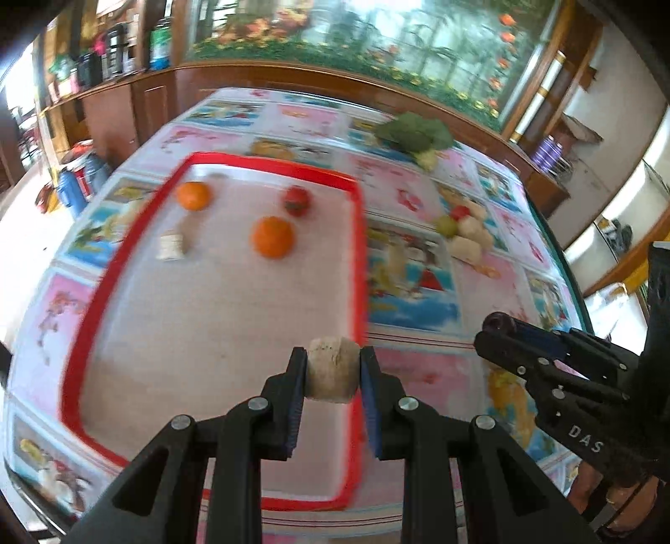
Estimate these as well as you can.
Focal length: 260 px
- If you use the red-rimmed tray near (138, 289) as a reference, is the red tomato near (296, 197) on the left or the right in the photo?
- Right
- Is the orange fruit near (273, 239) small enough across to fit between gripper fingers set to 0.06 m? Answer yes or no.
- Yes
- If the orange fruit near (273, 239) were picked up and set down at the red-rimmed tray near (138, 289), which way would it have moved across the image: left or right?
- Left
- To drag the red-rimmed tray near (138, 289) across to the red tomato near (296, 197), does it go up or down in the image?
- Up
